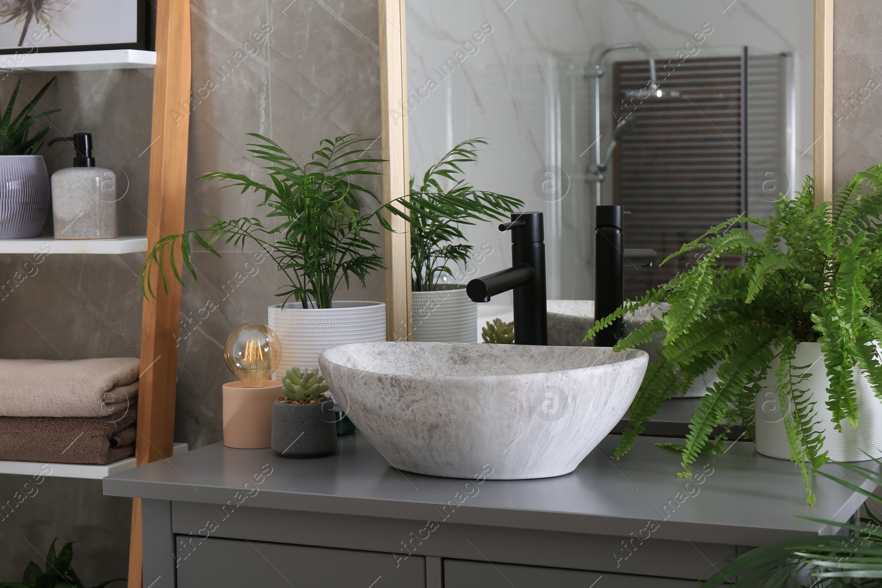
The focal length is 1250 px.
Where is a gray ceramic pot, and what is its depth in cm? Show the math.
Position in the image: (304, 429)
Edges: (273, 427), (336, 431)
Apparent size = √((336 - 273)² + (431 - 427)²) = 63 px
True size ≈ 8.3 cm
Depth = focal length × true size / apparent size = 1250 × 8.3 / 63 = 164.7 cm
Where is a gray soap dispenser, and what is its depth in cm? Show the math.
Position in the image: (84, 195)
Edges: (78, 133), (87, 238)
Apparent size = √((87 - 78)² + (238 - 133)²) = 105 px
True size ≈ 16.8 cm
Depth = focal length × true size / apparent size = 1250 × 16.8 / 105 = 200.0 cm
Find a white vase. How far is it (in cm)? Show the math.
Position in the image: (323, 330)
Edges: (279, 338), (385, 316)
Apparent size = √((385 - 279)² + (338 - 316)²) = 108 px
True size ≈ 15.3 cm
Depth = focal length × true size / apparent size = 1250 × 15.3 / 108 = 177.1 cm
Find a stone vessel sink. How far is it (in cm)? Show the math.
Position in the image: (483, 403)
Edges: (334, 398), (628, 405)
Apparent size = √((628 - 334)² + (405 - 398)²) = 294 px
True size ≈ 34.5 cm
Depth = focal length × true size / apparent size = 1250 × 34.5 / 294 = 146.7 cm
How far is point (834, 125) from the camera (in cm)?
168.8
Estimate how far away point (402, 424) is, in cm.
147.2
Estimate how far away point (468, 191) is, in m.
1.848
